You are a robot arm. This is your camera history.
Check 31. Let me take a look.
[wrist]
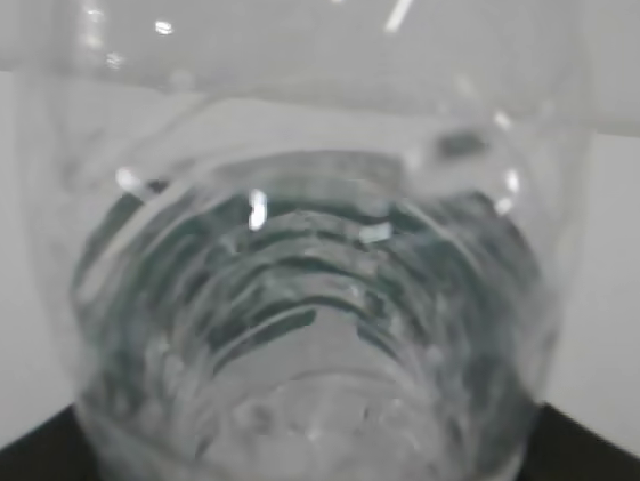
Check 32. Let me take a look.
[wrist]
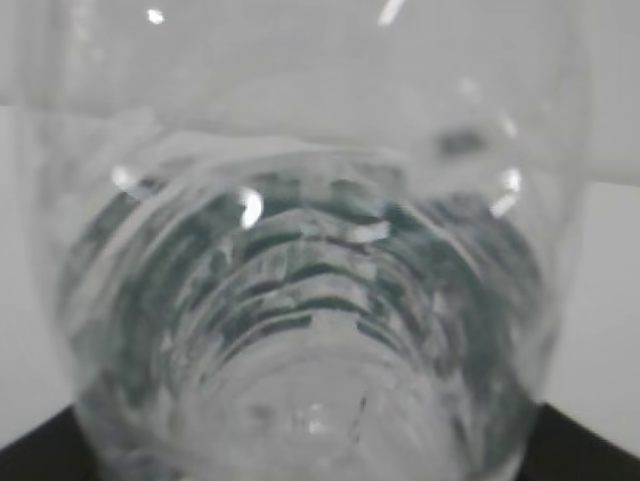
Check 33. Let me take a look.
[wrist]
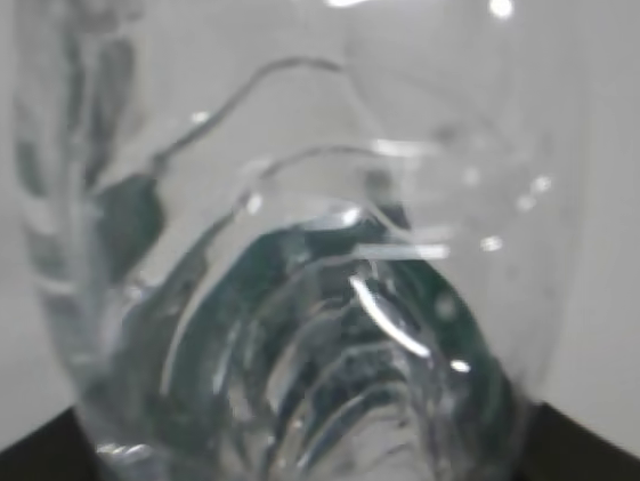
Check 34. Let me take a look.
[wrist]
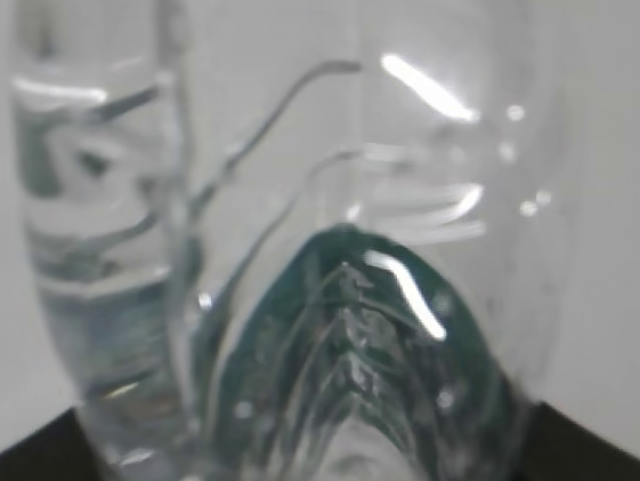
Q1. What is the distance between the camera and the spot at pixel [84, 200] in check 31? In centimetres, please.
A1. 28.5cm

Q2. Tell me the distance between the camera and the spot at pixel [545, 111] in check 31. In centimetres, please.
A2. 37.1cm

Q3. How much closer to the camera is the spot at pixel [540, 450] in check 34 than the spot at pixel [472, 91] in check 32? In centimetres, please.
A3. 29.1cm

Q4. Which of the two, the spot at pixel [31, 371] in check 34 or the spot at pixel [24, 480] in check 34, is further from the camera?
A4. The spot at pixel [31, 371] in check 34

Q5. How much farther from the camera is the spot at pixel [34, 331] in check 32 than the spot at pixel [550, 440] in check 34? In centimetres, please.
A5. 21.4cm

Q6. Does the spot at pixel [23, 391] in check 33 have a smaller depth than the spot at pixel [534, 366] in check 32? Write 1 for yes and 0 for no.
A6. 1

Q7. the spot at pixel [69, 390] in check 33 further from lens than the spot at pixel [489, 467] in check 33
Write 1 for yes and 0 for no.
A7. 1

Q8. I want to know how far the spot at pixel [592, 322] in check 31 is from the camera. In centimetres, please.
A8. 23.3cm

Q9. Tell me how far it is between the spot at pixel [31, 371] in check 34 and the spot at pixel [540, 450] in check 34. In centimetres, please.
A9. 25.5cm

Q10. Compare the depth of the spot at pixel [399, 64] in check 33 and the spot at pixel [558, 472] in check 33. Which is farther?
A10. The spot at pixel [399, 64] in check 33

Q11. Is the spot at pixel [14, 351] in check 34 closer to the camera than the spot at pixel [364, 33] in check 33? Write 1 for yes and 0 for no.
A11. 1

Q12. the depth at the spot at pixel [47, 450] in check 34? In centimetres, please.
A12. 7.0cm

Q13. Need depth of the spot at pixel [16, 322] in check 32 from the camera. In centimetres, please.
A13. 29.3cm

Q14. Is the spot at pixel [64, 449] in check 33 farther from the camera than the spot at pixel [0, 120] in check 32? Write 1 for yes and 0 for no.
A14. 0

